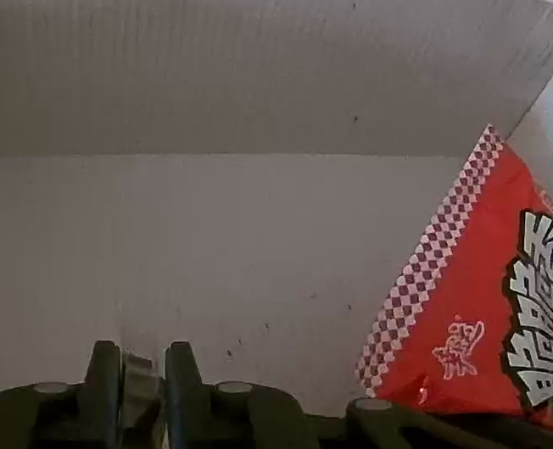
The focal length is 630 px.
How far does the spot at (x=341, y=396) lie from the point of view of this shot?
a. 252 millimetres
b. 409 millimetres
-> a.
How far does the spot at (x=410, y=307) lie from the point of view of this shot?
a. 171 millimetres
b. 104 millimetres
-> a.
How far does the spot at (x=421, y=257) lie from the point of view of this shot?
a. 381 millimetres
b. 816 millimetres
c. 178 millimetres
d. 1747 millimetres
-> c.
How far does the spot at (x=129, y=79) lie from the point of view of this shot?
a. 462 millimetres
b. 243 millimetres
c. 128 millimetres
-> b.
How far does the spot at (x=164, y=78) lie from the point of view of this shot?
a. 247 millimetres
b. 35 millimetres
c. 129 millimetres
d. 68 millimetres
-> a.
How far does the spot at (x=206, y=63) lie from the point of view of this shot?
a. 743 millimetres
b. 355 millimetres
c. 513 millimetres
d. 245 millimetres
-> d.
